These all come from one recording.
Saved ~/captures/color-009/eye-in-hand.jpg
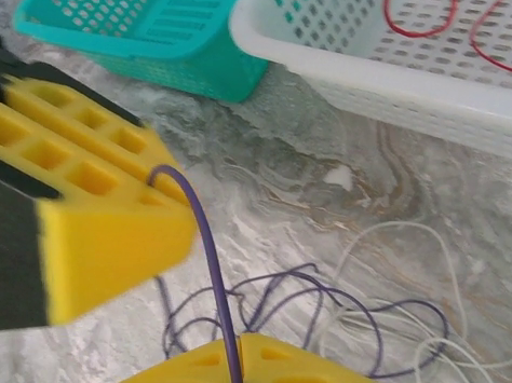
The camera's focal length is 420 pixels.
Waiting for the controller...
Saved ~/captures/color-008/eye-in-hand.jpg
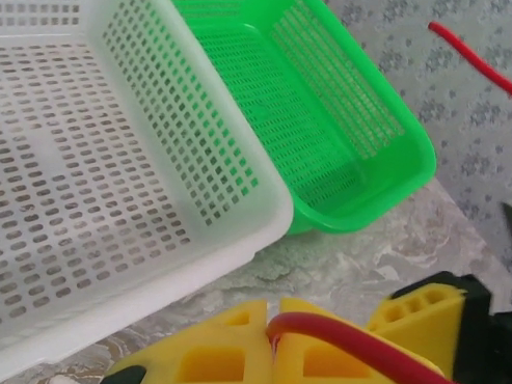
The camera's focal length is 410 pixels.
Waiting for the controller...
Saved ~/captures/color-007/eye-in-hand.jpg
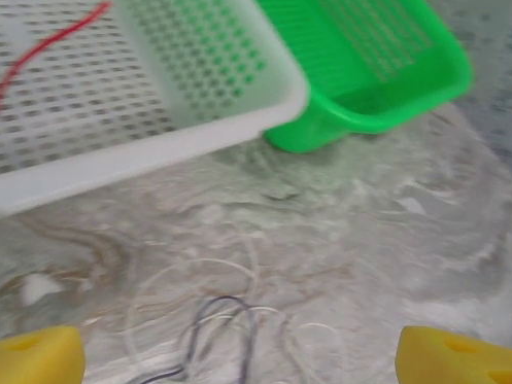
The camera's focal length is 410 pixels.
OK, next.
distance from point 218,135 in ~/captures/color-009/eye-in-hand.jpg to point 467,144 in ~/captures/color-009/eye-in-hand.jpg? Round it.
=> ~19 cm
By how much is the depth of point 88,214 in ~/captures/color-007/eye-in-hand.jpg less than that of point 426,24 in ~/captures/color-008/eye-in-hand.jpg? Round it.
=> 37 cm
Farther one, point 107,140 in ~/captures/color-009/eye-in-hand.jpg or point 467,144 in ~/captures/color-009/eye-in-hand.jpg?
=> point 467,144 in ~/captures/color-009/eye-in-hand.jpg
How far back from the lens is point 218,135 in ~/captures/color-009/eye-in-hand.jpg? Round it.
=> ~37 cm
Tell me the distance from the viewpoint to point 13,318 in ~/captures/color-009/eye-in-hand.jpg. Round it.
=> ~10 cm
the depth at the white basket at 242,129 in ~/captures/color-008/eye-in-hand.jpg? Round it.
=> ~35 cm
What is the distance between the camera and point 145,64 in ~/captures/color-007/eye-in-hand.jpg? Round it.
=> ~35 cm
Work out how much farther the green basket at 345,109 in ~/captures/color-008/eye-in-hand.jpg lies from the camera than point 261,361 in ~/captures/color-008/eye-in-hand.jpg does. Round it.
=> ~49 cm
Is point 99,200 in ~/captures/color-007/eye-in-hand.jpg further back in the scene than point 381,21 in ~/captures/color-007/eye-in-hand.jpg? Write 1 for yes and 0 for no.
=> 0
